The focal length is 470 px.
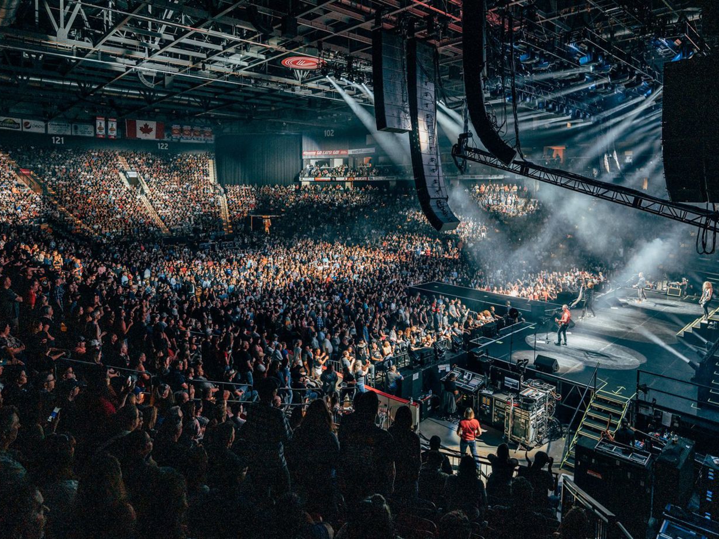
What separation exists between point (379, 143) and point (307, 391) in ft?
92.1

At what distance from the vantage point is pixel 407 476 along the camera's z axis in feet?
11.7

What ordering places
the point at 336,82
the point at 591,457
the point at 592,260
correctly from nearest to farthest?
the point at 591,457 → the point at 336,82 → the point at 592,260

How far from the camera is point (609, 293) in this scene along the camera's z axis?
61.6ft

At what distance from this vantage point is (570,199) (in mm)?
25271

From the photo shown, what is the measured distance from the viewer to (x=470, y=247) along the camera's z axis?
24.9 meters

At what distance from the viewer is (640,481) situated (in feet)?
19.2

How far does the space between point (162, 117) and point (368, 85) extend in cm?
1825

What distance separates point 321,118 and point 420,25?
68.5 feet

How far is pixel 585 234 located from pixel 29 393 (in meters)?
25.6

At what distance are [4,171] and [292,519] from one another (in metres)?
32.6

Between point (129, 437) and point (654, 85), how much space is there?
17389 mm

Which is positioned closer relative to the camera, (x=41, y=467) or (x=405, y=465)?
(x=41, y=467)

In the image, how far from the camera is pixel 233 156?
129 ft

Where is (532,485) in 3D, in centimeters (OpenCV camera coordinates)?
(139, 173, 368)

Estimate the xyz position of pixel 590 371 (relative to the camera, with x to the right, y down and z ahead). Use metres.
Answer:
(5.52, 2.43, 10.91)

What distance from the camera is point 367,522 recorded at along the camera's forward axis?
7.83ft

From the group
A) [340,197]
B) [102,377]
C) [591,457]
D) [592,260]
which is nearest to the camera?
[102,377]

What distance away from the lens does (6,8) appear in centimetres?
1002

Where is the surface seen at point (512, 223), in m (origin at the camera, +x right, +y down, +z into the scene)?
(8.88, -2.64, 26.68)

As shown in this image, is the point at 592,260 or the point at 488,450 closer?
the point at 488,450

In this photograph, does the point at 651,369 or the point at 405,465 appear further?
the point at 651,369

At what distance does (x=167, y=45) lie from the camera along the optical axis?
13.5 metres
